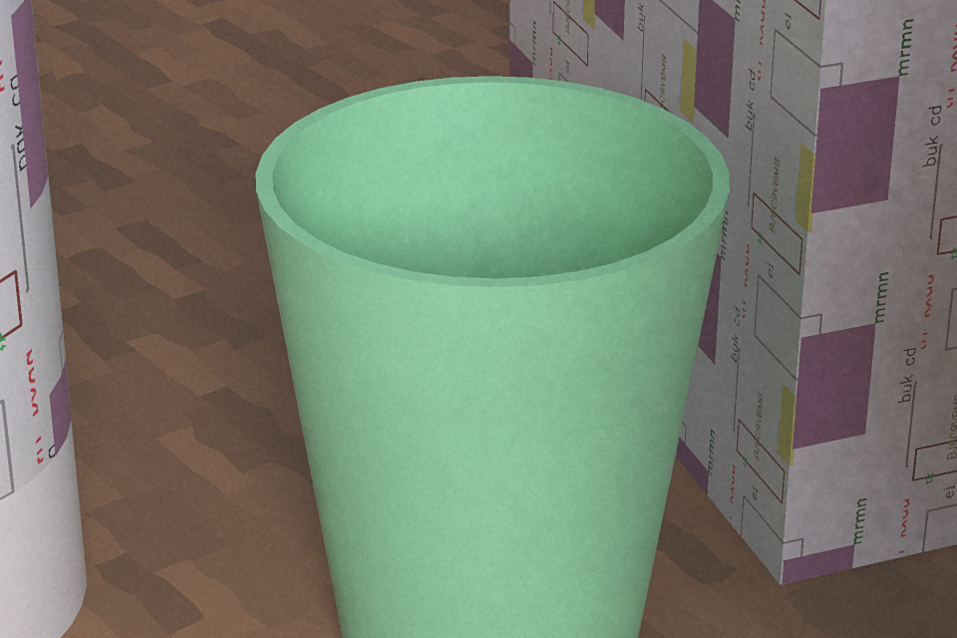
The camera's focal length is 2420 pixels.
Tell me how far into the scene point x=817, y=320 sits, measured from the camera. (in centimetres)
roughly 46.7 centimeters
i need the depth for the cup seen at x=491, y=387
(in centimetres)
roughly 41.2 centimeters
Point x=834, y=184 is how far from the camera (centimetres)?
roughly 45.3 centimeters
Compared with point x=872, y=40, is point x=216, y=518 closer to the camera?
no
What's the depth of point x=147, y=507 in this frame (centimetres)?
roughly 52.1 centimeters
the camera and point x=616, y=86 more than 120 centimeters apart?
no
